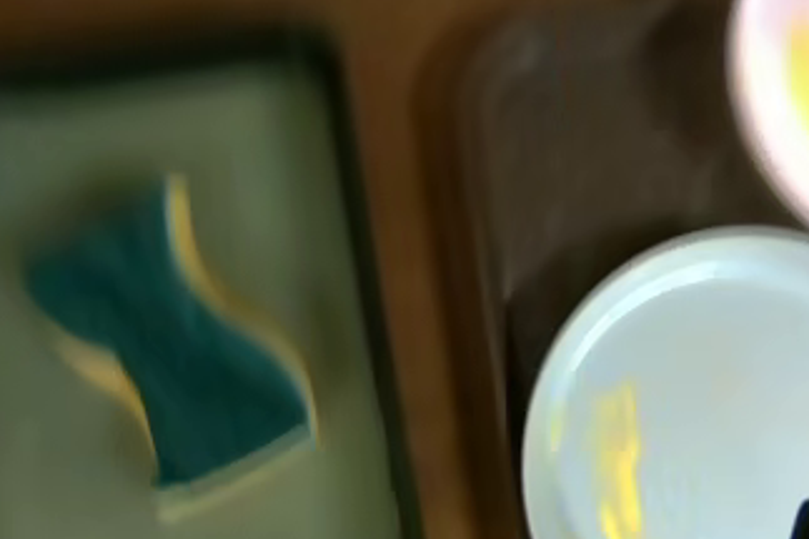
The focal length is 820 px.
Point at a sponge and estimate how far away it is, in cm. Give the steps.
Pixel: (204, 374)
Opposite edges: (96, 221), (256, 477)
Apparent span = sqrt((256 - 96)^2 + (477 - 221)^2) = 302 px
Actual span ≈ 11.4 cm
Distance from the camera = focal length * actual span / apparent span = 820 * 11.4 / 302 = 31.0 cm
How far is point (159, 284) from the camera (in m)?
0.309
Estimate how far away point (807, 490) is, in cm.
32.6
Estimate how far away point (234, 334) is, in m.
0.306
